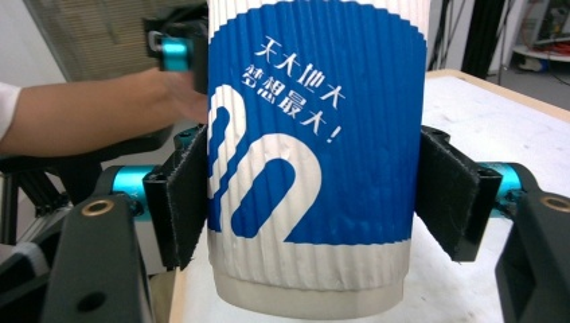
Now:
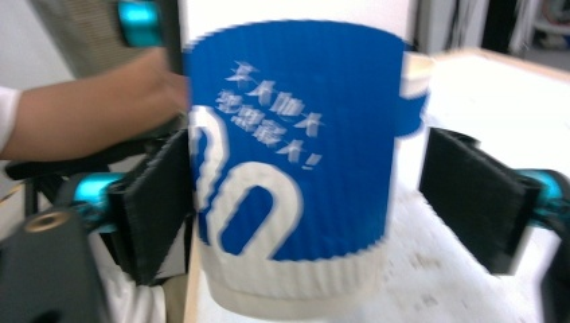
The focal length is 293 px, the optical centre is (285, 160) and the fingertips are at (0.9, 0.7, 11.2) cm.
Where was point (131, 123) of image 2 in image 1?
[135, 126]
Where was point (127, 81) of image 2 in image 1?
[134, 89]
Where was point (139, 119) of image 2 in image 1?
[143, 123]
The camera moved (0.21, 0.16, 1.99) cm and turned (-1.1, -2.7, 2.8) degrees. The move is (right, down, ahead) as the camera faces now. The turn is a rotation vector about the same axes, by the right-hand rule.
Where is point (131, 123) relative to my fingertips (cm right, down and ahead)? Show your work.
Same point in image 1: (135, 126)
Lens distortion: small, but there's too little parallax to triangulate reliably
Estimated depth ≈ 31.1 cm
Right of the camera ≈ -16.5 cm
Down from the camera ≈ -4.0 cm
From the fingertips = (right, down, depth) - fingertips = (-16.5, -4.0, 31.1) - (0.9, 0.7, 11.2) = (-17.4, -4.7, 19.9) cm
Between the fingers? no
